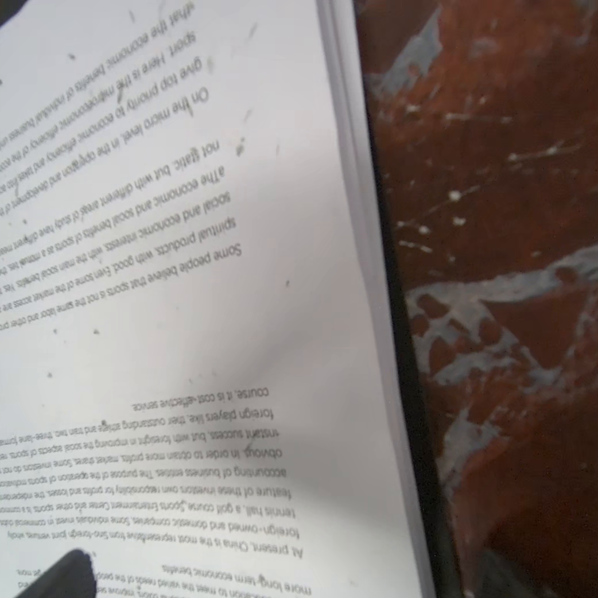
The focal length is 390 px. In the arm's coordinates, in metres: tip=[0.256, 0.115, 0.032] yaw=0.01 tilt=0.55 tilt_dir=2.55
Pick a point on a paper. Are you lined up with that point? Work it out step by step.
Paper: pixel (108, 211)
Going straight down, the gripper lands at: (304, 526)
Gap right in the picture ≈ -0.067 m
Gap up in the picture ≈ 0.084 m
Picture right, in the arm's axes = (cos(yaw), sin(yaw)) = (cos(0.01), sin(0.01)) = (1.000, 0.010)
Picture up, in the arm's axes = (-sin(yaw), cos(yaw)) = (-0.010, 1.000)
Move = gap right × picture right + gap up × picture up = -0.067 × (1.000, 0.010) + 0.084 × (-0.010, 1.000) = (-0.068, 0.083) m
Goal = tip + move = (0.256, 0.115) + (-0.068, 0.083) = (0.188, 0.198) m
Distance to move = √((-0.068)² + 0.083²) = 0.107 m
Lined up (within 0.02 m)? 0.107 ≥ 0.02, so no
